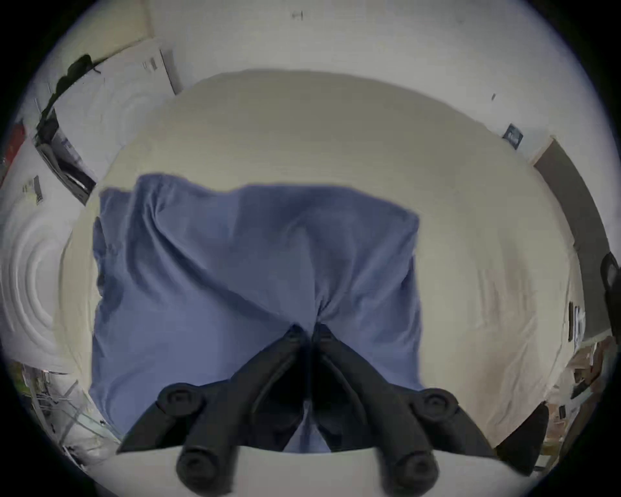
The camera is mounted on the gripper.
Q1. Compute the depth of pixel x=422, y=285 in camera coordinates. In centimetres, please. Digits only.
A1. 19.4

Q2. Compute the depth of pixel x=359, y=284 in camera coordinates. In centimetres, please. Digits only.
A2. 18.4

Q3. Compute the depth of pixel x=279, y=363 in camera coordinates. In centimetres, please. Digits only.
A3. 7.0

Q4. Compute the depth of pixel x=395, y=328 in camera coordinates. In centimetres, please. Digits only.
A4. 17.5

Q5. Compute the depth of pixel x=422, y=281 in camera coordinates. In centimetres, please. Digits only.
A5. 19.5

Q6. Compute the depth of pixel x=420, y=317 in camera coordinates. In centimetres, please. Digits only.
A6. 18.2

